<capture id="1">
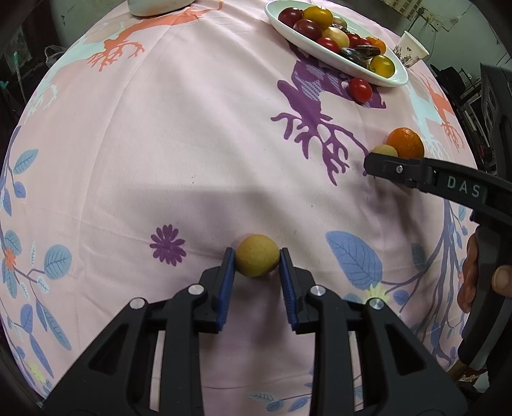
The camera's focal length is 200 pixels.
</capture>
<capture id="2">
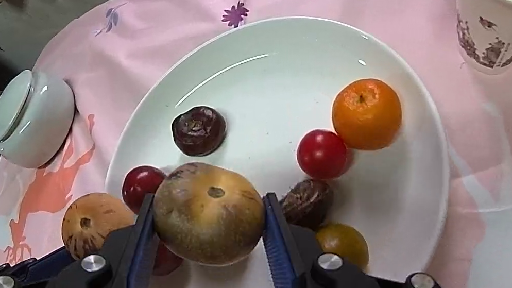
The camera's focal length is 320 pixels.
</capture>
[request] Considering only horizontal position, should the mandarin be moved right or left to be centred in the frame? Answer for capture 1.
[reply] left
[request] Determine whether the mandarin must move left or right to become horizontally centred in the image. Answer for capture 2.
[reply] left
